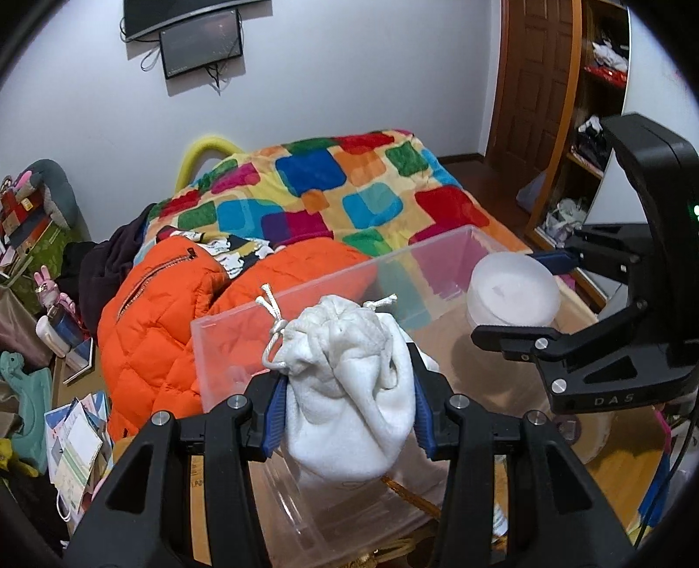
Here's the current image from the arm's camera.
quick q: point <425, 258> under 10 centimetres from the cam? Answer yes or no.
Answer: no
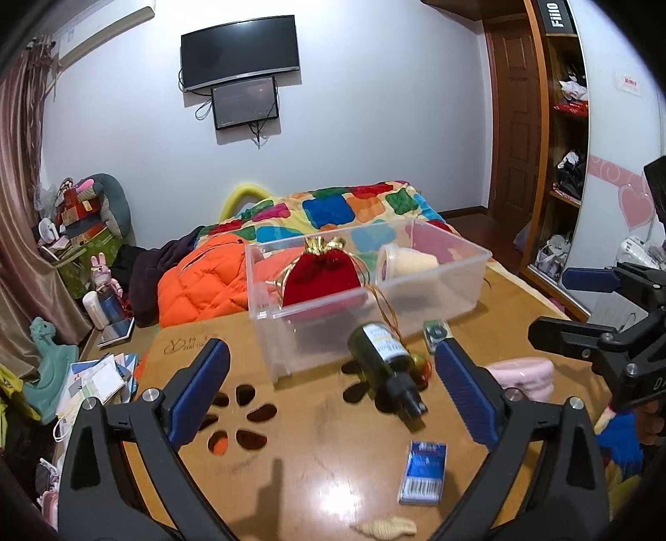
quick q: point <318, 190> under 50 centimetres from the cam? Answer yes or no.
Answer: no
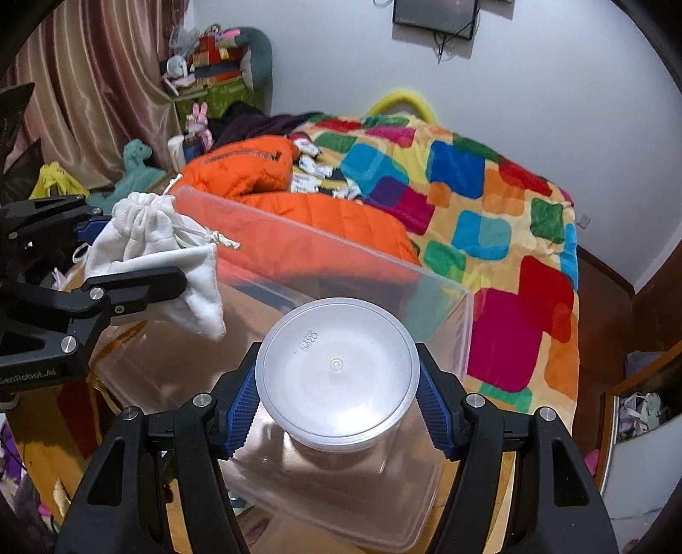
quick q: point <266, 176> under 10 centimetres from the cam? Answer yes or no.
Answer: no
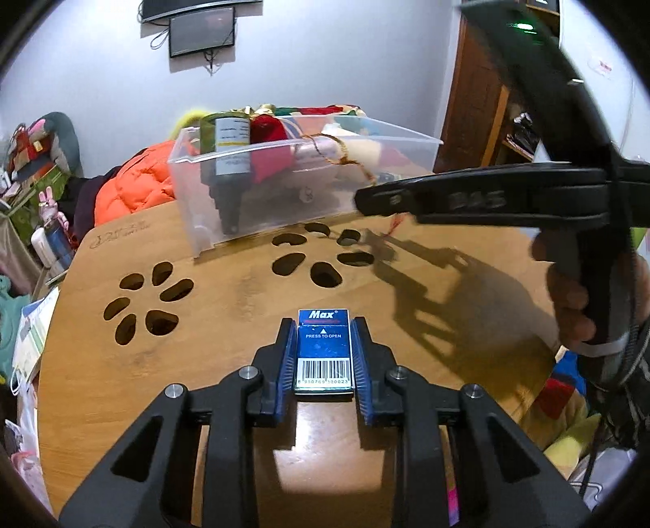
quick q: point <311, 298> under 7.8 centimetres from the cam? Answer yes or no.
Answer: no
